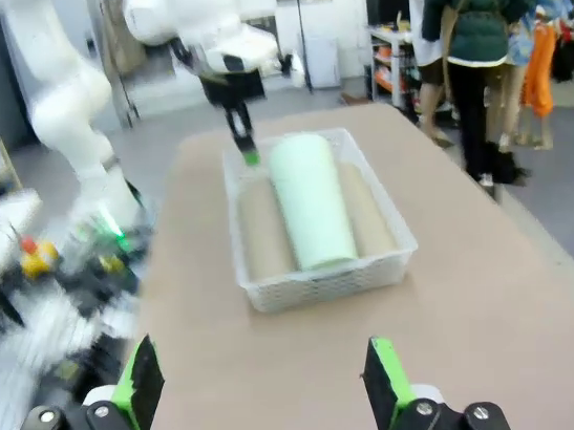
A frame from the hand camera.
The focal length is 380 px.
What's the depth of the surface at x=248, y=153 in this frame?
The surface at x=248, y=153 has a depth from the camera of 57.2 cm.

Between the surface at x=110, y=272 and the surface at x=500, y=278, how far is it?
The direct distance between the surface at x=500, y=278 and the surface at x=110, y=272 works out to 73.4 cm.

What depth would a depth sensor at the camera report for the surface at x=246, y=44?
The distance between the lens and the surface at x=246, y=44 is 45.6 cm.

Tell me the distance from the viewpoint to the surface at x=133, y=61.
From the viewpoint of this photo, the surface at x=133, y=61 is 332.7 cm away.

